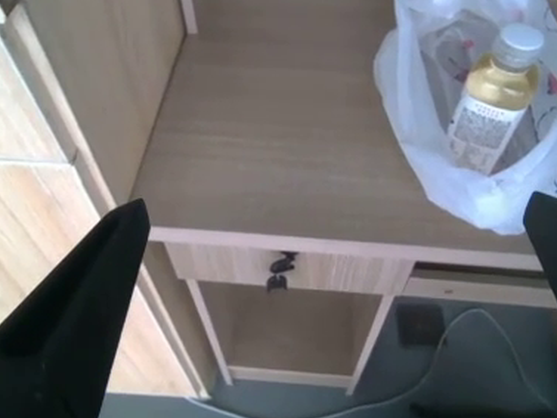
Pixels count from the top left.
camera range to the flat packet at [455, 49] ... 66.7 centimetres
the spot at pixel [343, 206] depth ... 53.0 centimetres
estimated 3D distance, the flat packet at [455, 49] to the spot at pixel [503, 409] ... 81.6 centimetres
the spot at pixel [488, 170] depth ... 51.2 centimetres
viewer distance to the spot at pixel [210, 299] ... 78.6 centimetres
